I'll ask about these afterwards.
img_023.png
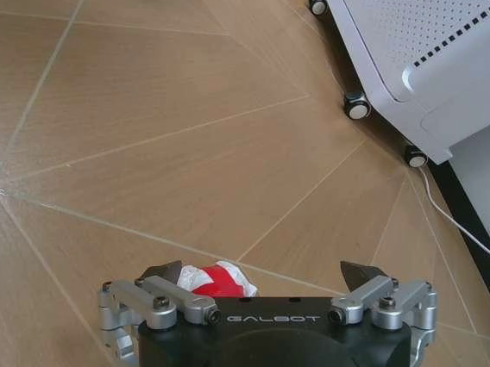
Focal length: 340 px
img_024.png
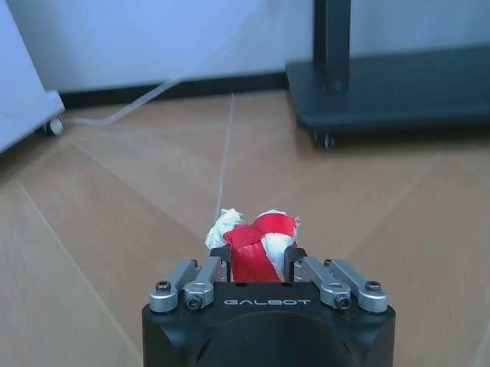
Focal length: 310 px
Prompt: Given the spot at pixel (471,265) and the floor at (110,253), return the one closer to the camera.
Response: spot at pixel (471,265)

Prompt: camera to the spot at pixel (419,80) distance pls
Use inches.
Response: 23.9

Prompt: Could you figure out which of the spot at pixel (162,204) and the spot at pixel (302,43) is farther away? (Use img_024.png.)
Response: spot at pixel (302,43)

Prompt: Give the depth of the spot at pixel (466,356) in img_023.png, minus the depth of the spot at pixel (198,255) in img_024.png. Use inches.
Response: 6.5

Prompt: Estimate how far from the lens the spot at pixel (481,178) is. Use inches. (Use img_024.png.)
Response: 18.3

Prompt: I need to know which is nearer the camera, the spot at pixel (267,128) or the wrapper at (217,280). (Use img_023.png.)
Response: wrapper at (217,280)

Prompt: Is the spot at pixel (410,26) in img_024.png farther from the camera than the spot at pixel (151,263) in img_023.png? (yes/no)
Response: yes

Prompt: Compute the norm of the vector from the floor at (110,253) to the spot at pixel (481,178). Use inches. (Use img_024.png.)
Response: 21.2

